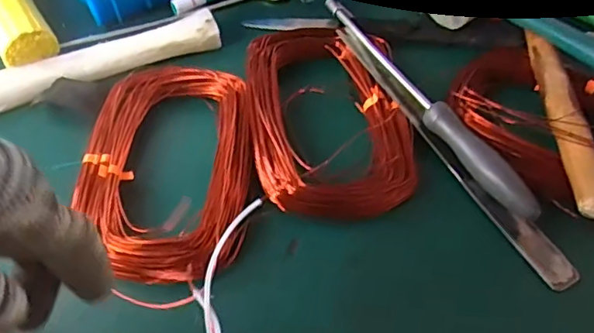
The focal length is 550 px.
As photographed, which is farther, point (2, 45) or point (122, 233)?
point (2, 45)

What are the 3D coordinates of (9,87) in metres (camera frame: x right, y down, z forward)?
(-0.229, -0.063, 0.437)

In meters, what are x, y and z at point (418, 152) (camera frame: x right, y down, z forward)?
(0.089, -0.010, 0.400)

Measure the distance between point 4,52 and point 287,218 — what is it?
26.4cm

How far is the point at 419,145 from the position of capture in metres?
0.403

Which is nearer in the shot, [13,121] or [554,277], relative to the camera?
[554,277]

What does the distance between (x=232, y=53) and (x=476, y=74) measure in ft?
0.664

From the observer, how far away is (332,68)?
447 mm

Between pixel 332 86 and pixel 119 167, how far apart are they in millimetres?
178

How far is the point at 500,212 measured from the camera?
14.63 inches

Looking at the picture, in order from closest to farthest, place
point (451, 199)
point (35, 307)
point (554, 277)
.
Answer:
point (35, 307) → point (554, 277) → point (451, 199)

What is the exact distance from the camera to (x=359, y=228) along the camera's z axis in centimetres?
38.4

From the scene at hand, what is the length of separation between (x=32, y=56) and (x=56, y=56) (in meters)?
0.019

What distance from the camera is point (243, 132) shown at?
0.398 m

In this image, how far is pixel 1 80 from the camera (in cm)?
43.6

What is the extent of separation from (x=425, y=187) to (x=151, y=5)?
0.976ft

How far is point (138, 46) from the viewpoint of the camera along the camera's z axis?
455mm

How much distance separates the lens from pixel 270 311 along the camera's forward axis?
0.345 metres

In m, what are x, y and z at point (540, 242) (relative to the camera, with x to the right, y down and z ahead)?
(0.161, 0.050, 0.363)

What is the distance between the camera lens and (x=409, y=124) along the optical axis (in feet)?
1.344

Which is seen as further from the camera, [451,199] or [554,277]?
[451,199]

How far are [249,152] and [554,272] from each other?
21.8 centimetres

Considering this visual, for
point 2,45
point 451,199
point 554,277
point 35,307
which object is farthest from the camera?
point 2,45
